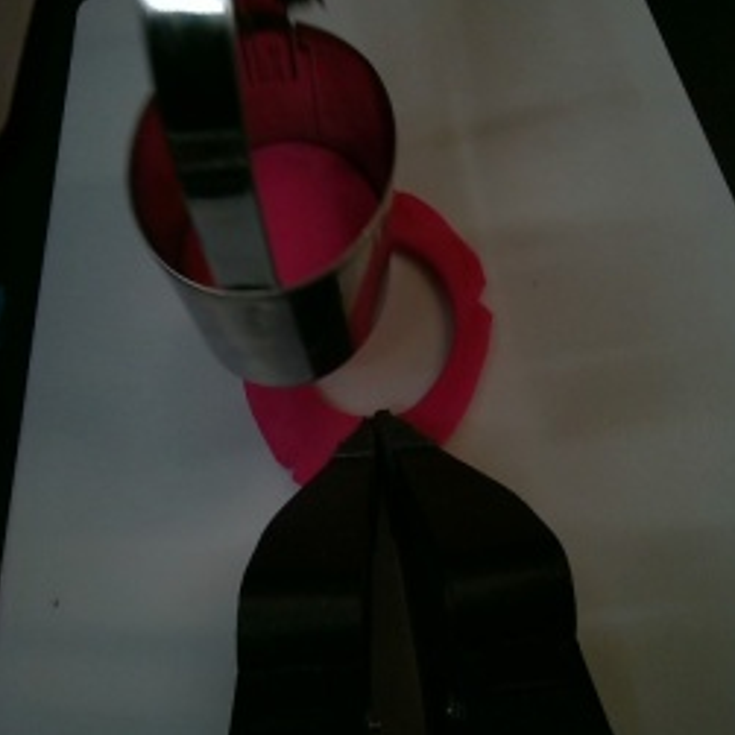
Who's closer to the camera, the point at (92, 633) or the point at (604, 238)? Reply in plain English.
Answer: The point at (92, 633), I think.
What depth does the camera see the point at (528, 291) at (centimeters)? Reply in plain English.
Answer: Looks like 17.2 cm.
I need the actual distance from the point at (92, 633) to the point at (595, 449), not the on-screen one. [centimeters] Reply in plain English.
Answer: About 17.5 cm.
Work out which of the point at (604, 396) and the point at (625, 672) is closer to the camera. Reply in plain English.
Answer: The point at (625, 672) is closer.
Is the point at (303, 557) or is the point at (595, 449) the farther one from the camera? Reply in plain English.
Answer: I think the point at (595, 449).
